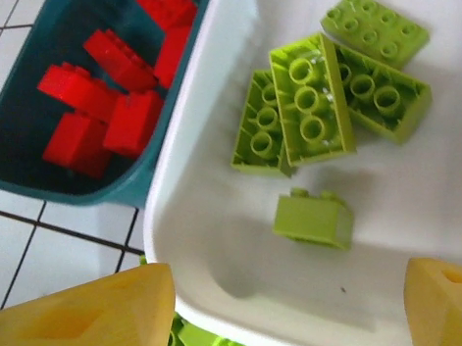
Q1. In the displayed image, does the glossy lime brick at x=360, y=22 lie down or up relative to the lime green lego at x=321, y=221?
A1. up

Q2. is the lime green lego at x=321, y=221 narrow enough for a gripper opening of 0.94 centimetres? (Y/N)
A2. N

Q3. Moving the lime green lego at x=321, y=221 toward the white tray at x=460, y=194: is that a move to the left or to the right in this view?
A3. right

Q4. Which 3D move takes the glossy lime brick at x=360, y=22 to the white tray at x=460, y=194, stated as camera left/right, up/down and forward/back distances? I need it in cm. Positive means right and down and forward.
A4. (+3.9, +10.1, -4.9)

